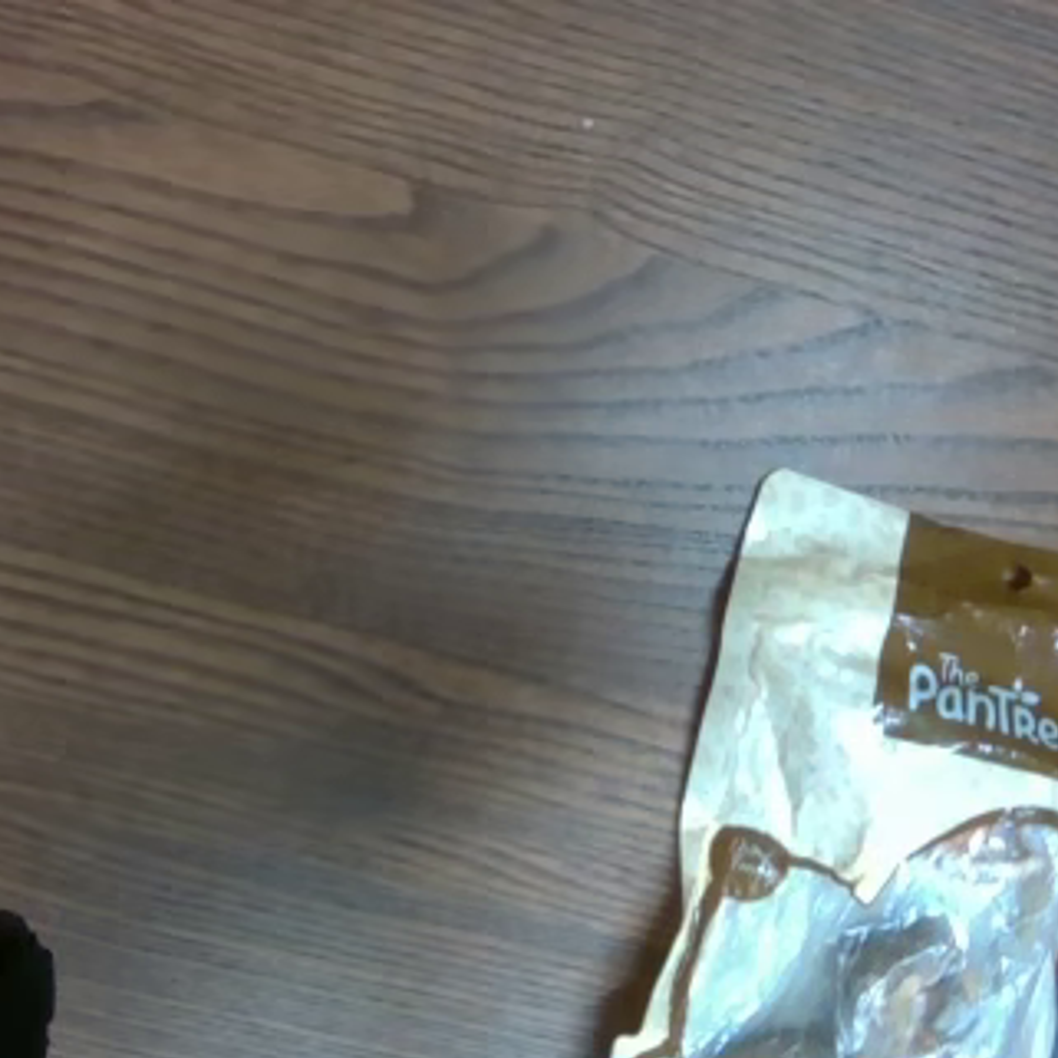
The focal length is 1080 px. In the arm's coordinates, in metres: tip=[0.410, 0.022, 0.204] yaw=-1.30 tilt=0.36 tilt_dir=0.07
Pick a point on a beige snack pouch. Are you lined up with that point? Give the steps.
Beige snack pouch: at (977, 703)
Where the gripper would land: (537, 639)
Gap right in the picture ≈ 0.119 m
Gap up in the picture ≈ -0.014 m
Picture right, in the arm's axes = (cos(yaw), sin(yaw)) = (cos(-1.30), sin(-1.30)) = (0.267, -0.964)
Picture up, in the arm's axes = (-sin(yaw), cos(yaw)) = (0.964, 0.267)
Move = gap right × picture right + gap up × picture up = 0.119 × (0.267, -0.964) + (-0.014) × (0.964, 0.267) = (0.018, -0.118) m
New position = tip + move = (0.410, 0.022) + (0.018, -0.118) = (0.428, -0.096) m
Distance to move = √(0.018² + (-0.118)²) = 0.119 m
Lined up (within 0.02 m)? 0.119 ≥ 0.02, so no
